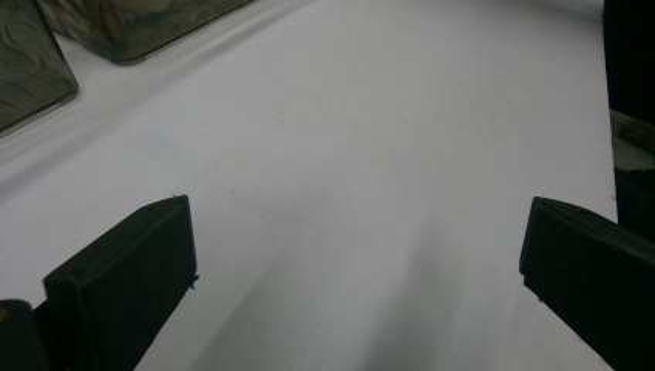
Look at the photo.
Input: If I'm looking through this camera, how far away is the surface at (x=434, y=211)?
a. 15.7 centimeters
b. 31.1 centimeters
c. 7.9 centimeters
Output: a. 15.7 centimeters
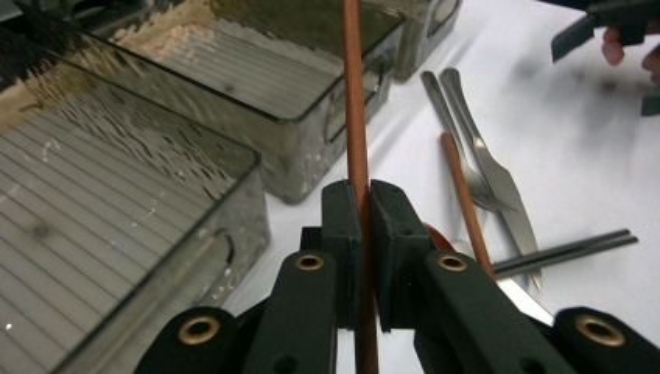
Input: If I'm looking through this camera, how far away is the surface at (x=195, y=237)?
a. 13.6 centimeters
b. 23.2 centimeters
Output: a. 13.6 centimeters
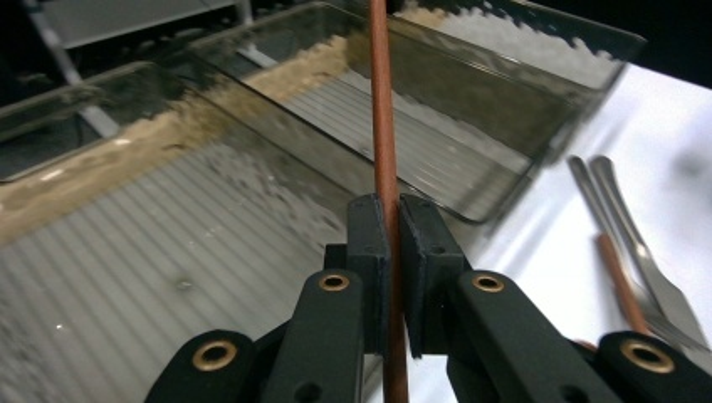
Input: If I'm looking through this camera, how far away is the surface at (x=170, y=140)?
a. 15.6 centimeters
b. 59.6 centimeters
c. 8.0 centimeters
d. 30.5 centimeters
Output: d. 30.5 centimeters
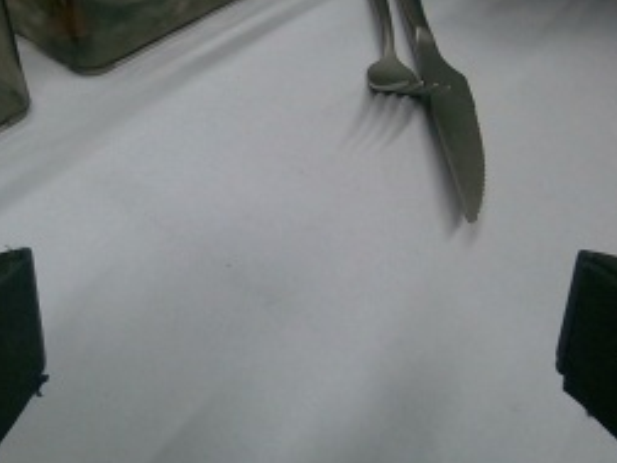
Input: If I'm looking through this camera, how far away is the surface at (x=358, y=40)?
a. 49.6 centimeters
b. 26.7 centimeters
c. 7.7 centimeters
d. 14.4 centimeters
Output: b. 26.7 centimeters
